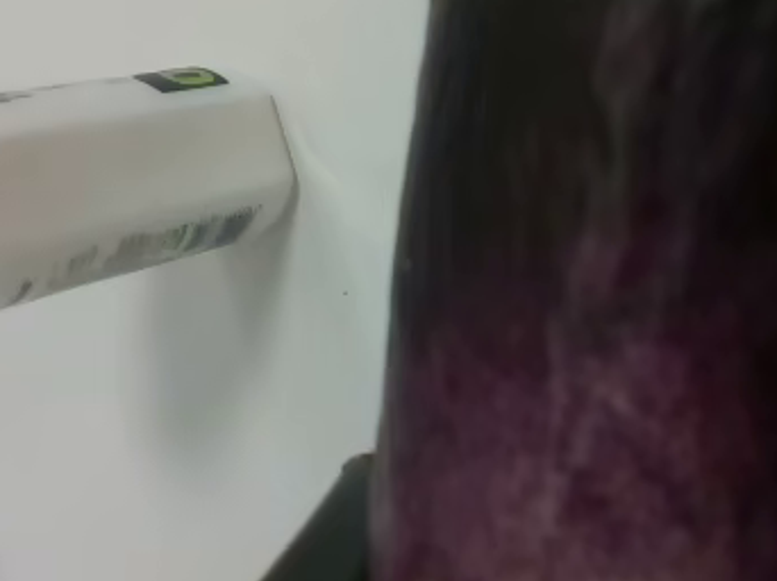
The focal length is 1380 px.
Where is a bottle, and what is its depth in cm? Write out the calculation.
Location: (64, 189)
Edge pixels: (29, 91), (76, 286)
Apparent size = sqrt((76 - 29)^2 + (286 - 91)^2) = 201 px
True size ≈ 5.1 cm
Depth = focal length * true size / apparent size = 1380 * 5.1 / 201 = 35.0 cm
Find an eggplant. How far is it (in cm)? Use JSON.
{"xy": [744, 200], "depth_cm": 6.9}
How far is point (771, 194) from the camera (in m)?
0.07
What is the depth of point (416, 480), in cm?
8.1
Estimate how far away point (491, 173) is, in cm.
7.4
